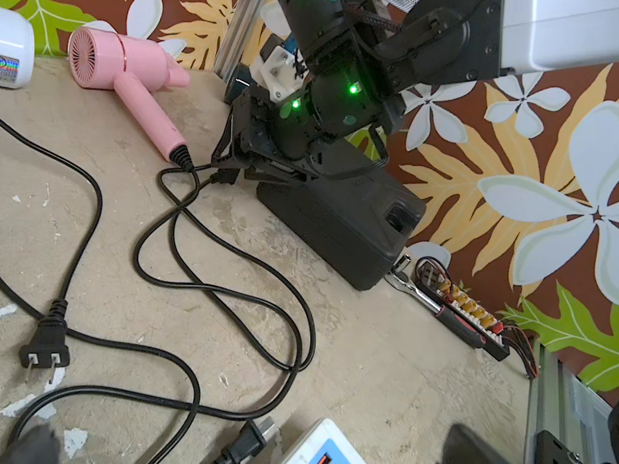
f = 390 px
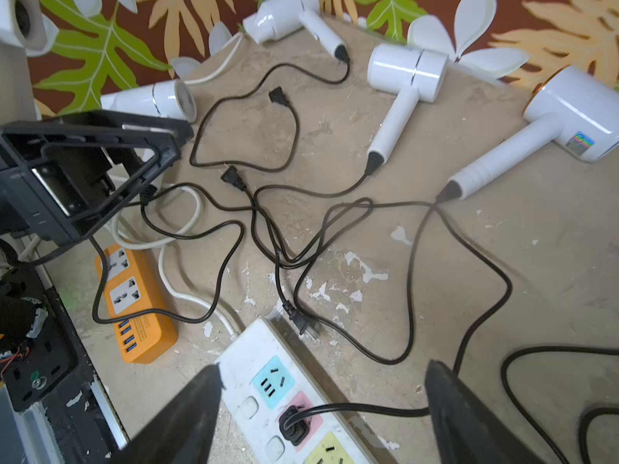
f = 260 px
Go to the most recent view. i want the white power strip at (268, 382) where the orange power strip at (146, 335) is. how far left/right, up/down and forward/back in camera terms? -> left by 5.8 inches, up by 1.2 inches, forward by 1.4 inches
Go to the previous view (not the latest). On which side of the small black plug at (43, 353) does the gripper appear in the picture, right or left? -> right
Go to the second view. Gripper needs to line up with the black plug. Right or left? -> left
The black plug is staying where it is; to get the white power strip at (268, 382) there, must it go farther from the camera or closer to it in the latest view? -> farther
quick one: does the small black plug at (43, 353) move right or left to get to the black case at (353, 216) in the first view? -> right
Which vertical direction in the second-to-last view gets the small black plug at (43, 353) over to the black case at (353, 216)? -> up
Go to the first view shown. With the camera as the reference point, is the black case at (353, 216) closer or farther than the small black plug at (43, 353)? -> farther
